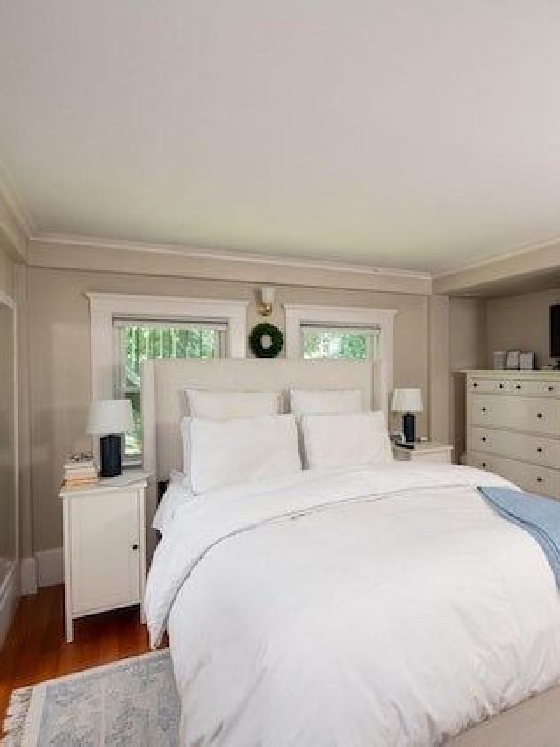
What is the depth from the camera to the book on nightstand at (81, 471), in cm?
270.5
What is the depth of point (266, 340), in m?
3.861
